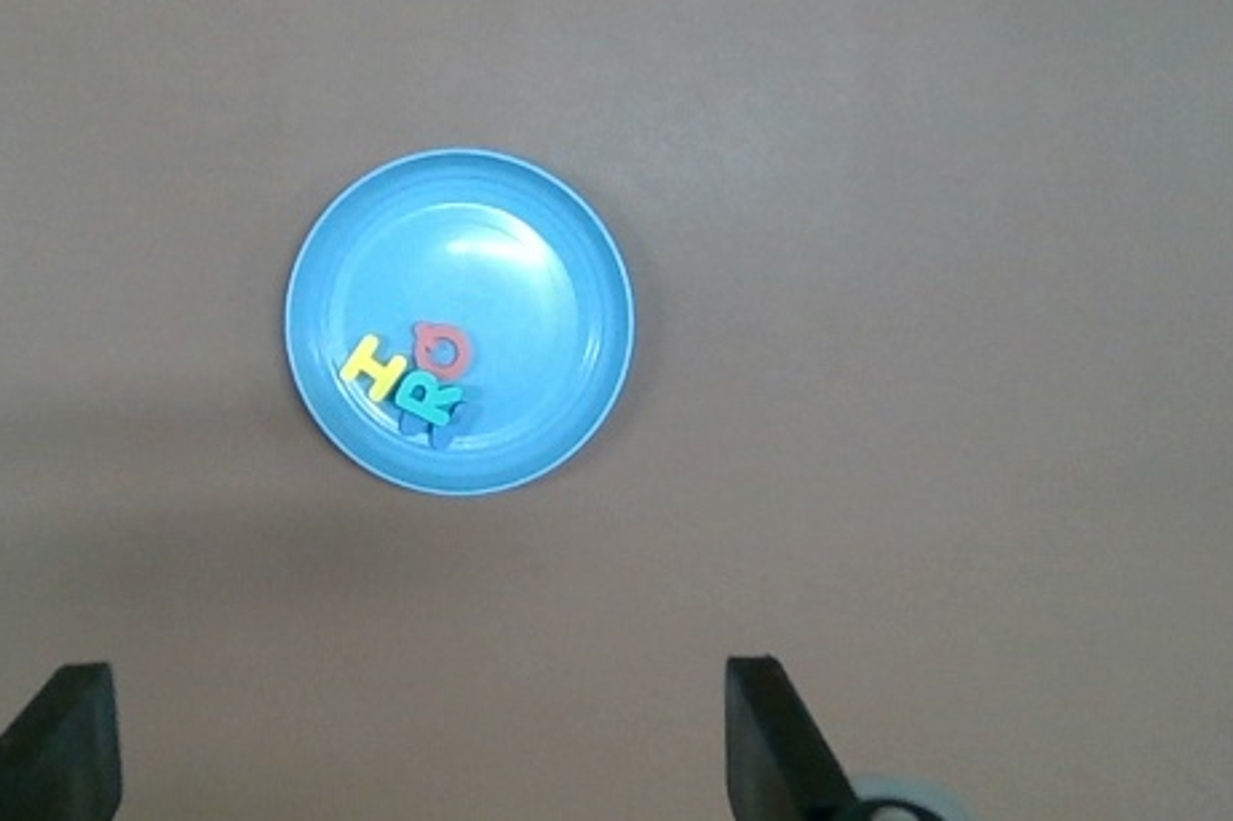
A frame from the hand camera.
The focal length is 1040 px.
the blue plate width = 19.6 cm
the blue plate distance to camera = 60.5 cm
